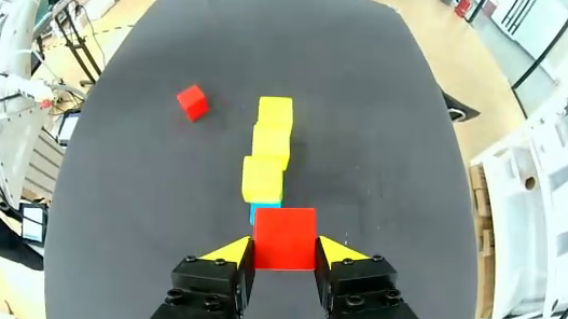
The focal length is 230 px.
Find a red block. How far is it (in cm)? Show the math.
Position in the image: (284, 230)
Edges: (253, 239), (316, 239)
Apparent size = 316 − 253 = 63 px
True size ≈ 3.1 cm
Depth = focal length × true size ÷ apparent size = 230 × 3.1 ÷ 63 = 11.3 cm
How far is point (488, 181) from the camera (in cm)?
109.1
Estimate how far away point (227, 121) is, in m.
0.289
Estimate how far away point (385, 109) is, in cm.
32.8
